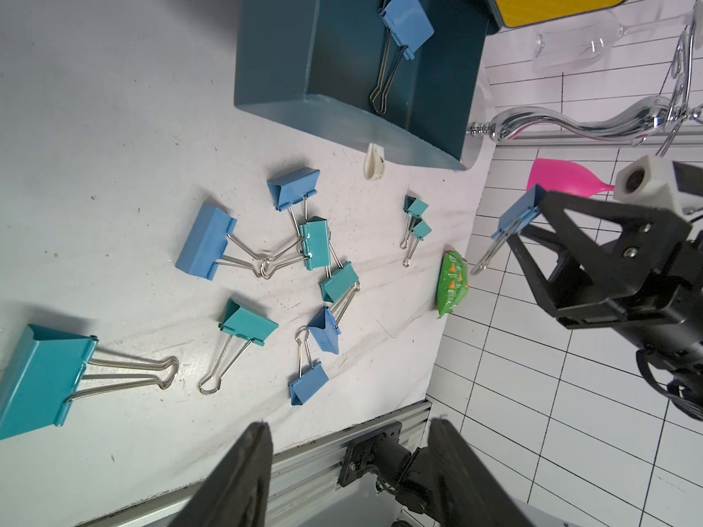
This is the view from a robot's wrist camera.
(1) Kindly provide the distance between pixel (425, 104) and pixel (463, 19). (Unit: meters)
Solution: 0.06 m
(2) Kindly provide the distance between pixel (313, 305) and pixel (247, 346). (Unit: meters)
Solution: 0.10 m
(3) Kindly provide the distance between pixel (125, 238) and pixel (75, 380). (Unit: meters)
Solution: 0.09 m
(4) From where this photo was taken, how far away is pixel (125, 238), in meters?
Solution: 0.19 m
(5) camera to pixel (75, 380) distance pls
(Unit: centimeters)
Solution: 17 cm
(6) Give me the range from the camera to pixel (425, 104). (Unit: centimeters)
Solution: 28 cm
